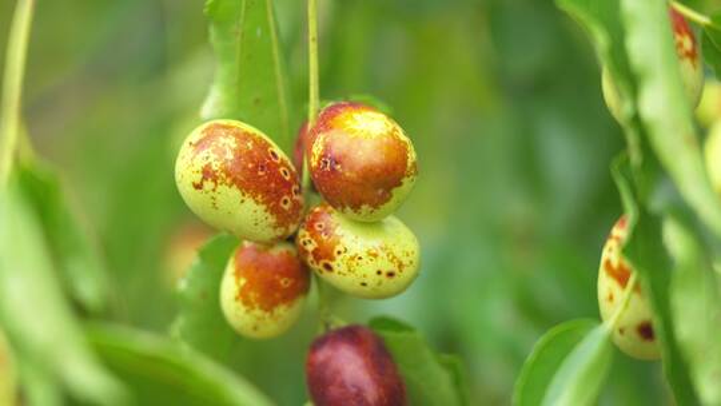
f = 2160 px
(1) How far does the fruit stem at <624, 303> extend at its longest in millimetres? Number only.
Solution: 13
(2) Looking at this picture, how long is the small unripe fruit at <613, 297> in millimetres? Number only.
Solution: 28
